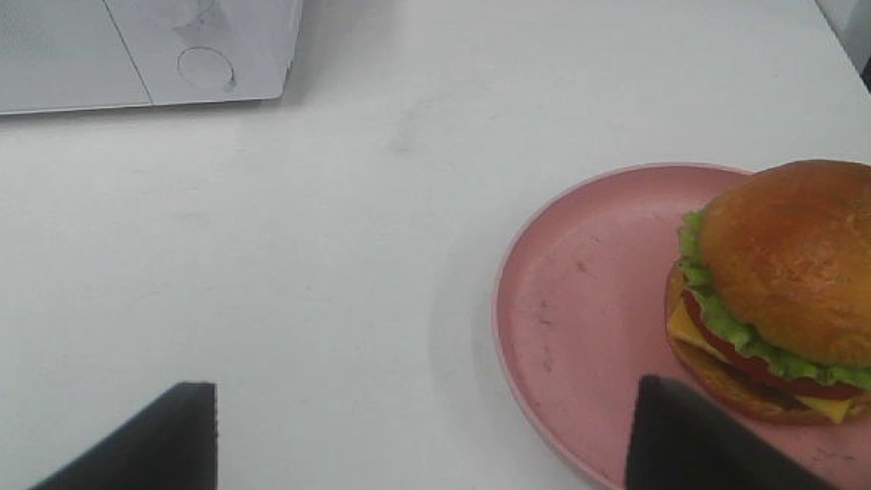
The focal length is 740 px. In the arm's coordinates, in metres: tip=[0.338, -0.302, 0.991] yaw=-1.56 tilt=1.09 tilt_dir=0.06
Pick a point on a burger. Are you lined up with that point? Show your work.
Burger: at (793, 292)
Going straight down, the gripper lands: below the picture
Gap right in the picture ≈ 0.141 m
Gap up in the picture ≈ 0.126 m
Picture right, in the arm's axes = (cos(yaw), sin(yaw)) = (cos(-1.56), sin(-1.56)) = (0.011, -1.000)
Picture up, in the arm's axes = (-sin(yaw), cos(yaw)) = (1.000, 0.011)
Move = gap right × picture right + gap up × picture up = 0.141 × (0.011, -1.000) + 0.126 × (1.000, 0.011) = (0.128, -0.140) m
New position = tip + move = (0.338, -0.302) + (0.128, -0.140) = (0.466, -0.442) m
Distance to move = √(0.128² + (-0.140)²) = 0.190 m
Lined up (within 0.02 m)? 0.190 ≥ 0.02, so no
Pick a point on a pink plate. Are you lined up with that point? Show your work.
Pink plate: at (586, 314)
Going straight down, the gripper lands: below the picture
Gap right in the picture ≈ 0.074 m
Gap up in the picture ≈ 0.177 m
Picture right, in the arm's axes = (cos(yaw), sin(yaw)) = (cos(-1.56), sin(-1.56)) = (0.011, -1.000)
Picture up, in the arm's axes = (-sin(yaw), cos(yaw)) = (1.000, 0.011)
Move = gap right × picture right + gap up × picture up = 0.074 × (0.011, -1.000) + 0.177 × (1.000, 0.011) = (0.178, -0.072) m
New position = tip + move = (0.338, -0.302) + (0.178, -0.072) = (0.516, -0.374) m
Distance to move = √(0.178² + (-0.072)²) = 0.192 m
Lined up (within 0.02 m)? 0.192 ≥ 0.02, so no
